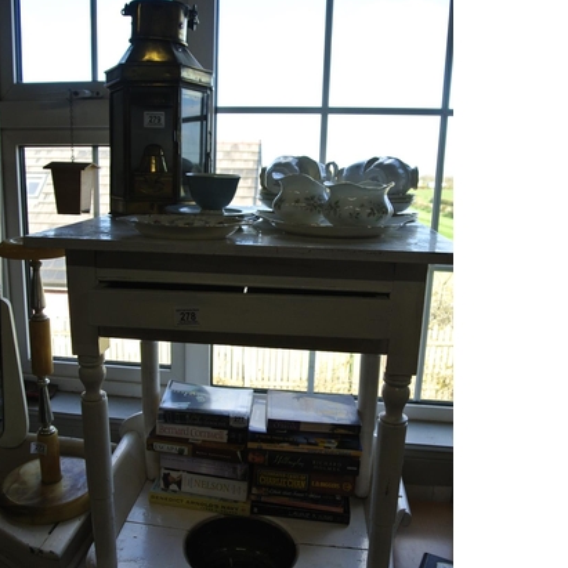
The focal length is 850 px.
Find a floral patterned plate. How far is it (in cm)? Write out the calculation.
Position in the image: (336, 231)
Edges: (257, 213), (413, 220)
Apparent span = √((413 - 257)² + (220 - 213)²) = 156 px
Physical span ≈ 26.1 cm
Depth = focal length × physical span / apparent span = 850 × 26.1 / 156 = 142.2 cm
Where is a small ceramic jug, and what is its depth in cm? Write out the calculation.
Position in the image: (358, 203)
Edges: (324, 205), (390, 203)
Apparent span = √((390 - 324)² + (205 - 203)²) = 66 px
Physical span ≈ 11.1 cm
Depth = focal length × physical span / apparent span = 850 × 11.1 / 66 = 143.0 cm
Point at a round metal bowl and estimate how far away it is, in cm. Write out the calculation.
Position in the image: (239, 550)
Edges: (184, 546), (296, 554)
Apparent span = √((296 - 184)² + (554 - 546)²) = 112 px
Physical span ≈ 24.5 cm
Depth = focal length × physical span / apparent span = 850 × 24.5 / 112 = 185.9 cm
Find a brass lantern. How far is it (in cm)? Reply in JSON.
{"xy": [158, 109], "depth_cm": 171.3}
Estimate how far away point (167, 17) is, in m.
1.697
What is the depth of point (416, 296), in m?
1.382
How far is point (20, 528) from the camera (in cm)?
179.3
